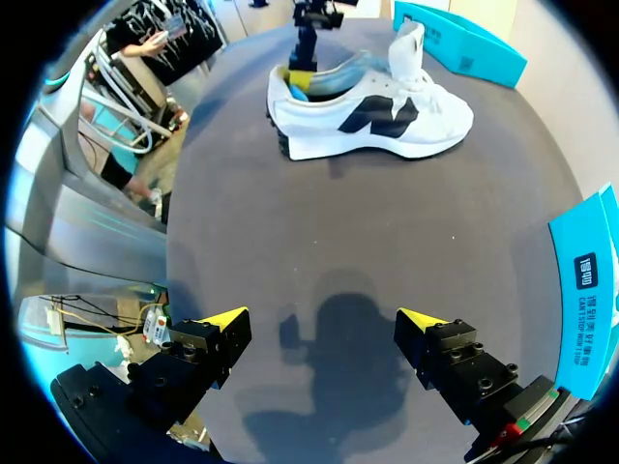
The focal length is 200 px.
**Question:** Along the viewing direction, how far away is the dark side logo at x=372, y=116 in centimetres? Round it. Don't use digits.
**Answer:** twenty centimetres

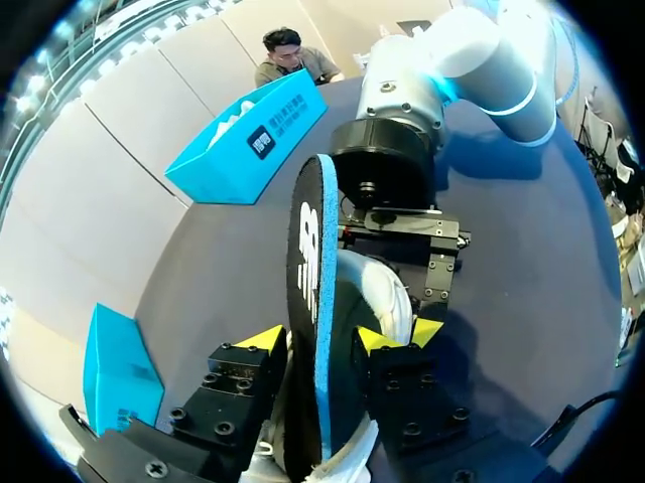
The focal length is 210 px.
**Question:** Along the viewing direction, how far away is point x=280, y=173 in centimetres? Round it. Don't use digits.
**Answer:** forty-one centimetres

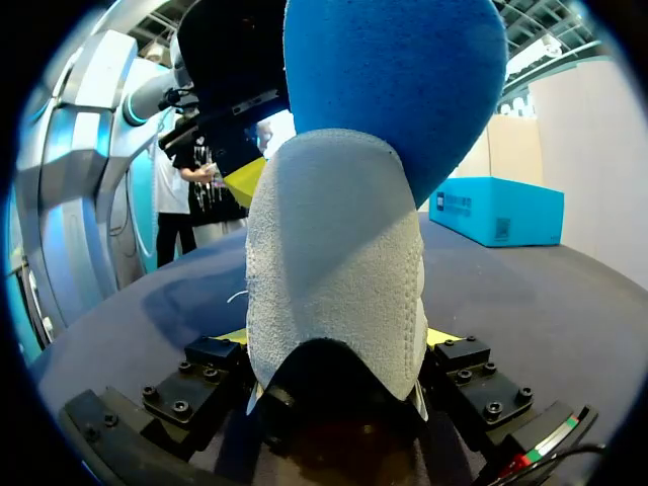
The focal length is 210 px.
**Question:** Along the viewing direction, how far away is the shoe at x=334, y=254 in centimetres? Round it. Don't use digits.
**Answer:** six centimetres

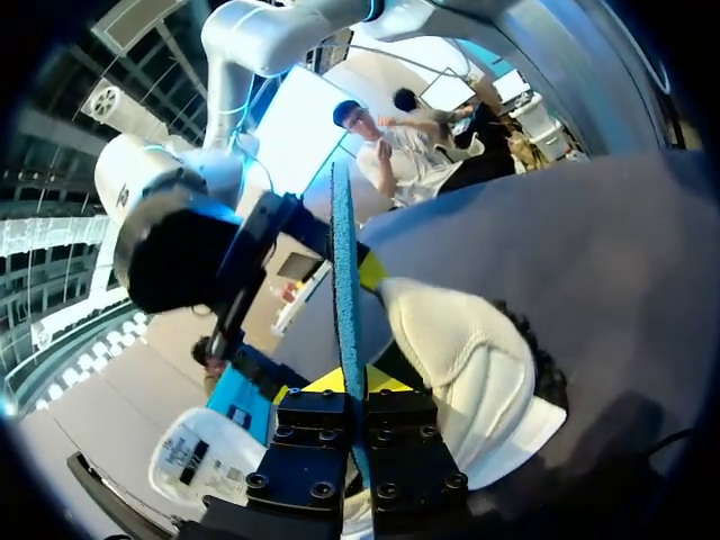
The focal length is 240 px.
**Question:** Along the viewing direction, how far away is the shoe at x=473, y=371 in centimetres? Round it. Don't use digits.
**Answer:** eight centimetres

